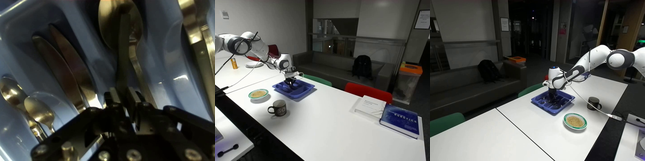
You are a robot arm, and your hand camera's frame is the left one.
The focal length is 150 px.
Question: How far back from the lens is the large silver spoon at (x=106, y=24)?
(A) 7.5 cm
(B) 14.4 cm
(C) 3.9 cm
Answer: (B) 14.4 cm

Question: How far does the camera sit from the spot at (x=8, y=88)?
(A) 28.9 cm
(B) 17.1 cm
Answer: (B) 17.1 cm

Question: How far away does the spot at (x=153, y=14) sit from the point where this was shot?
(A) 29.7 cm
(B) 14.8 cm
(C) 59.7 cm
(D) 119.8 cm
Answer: (B) 14.8 cm

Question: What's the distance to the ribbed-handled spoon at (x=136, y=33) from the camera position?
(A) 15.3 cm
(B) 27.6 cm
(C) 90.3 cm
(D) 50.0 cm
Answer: (A) 15.3 cm

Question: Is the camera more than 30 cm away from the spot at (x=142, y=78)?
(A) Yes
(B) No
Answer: (B) No

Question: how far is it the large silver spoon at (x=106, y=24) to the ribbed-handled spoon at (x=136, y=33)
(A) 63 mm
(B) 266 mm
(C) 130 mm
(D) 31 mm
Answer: (D) 31 mm

